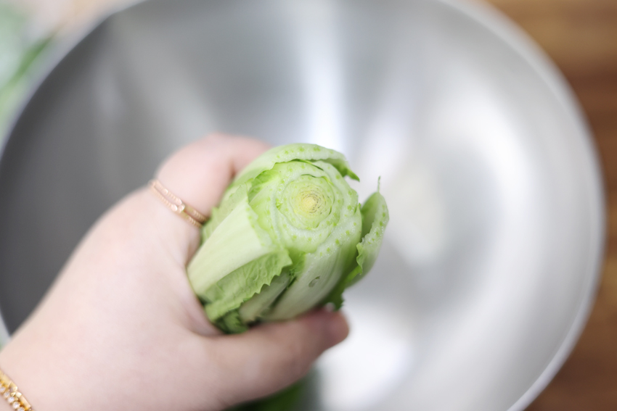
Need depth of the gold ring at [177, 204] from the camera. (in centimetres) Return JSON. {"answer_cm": 20.2}
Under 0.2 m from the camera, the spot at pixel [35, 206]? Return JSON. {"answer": false}
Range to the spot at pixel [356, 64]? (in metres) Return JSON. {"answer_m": 0.267}
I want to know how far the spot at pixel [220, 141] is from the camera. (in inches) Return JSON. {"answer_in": 8.4}
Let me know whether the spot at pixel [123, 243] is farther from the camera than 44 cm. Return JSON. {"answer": false}
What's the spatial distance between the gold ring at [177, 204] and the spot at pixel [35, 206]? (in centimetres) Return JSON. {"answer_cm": 7.4}
